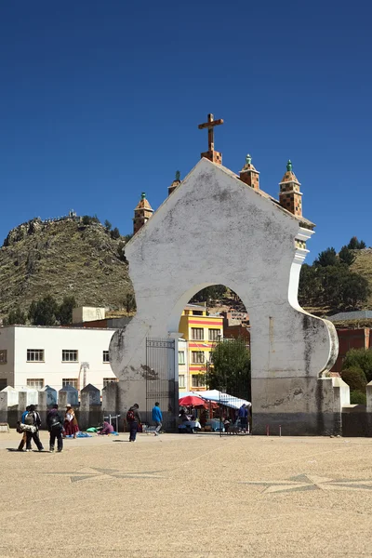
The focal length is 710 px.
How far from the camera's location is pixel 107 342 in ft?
184

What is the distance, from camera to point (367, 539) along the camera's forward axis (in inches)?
294

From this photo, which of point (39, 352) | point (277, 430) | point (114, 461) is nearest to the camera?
point (114, 461)

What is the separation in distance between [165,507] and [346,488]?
2.90 m

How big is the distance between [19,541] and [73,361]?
46.4m

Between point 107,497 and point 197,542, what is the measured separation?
3440 millimetres

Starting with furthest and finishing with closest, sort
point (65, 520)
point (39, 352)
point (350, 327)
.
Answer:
point (350, 327), point (39, 352), point (65, 520)

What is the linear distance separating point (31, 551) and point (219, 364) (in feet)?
165

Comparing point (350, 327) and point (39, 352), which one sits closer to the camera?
point (39, 352)

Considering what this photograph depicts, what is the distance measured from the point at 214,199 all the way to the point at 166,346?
17.0ft

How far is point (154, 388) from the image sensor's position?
23875mm

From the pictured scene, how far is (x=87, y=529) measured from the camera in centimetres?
838

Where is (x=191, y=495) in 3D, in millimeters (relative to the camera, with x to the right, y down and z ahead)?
(77, 3256, 10695)

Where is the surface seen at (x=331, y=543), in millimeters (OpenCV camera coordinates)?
(1505, 2735, 7344)

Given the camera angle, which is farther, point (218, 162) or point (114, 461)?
point (218, 162)

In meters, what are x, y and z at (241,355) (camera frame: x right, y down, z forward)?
(4.48, 6.21, 57.47)

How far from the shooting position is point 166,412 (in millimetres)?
23703

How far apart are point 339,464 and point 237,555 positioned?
691 centimetres

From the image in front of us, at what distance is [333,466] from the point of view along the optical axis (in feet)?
43.4

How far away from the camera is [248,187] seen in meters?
22.0

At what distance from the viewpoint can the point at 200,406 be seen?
46031 millimetres

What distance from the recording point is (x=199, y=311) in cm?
7056
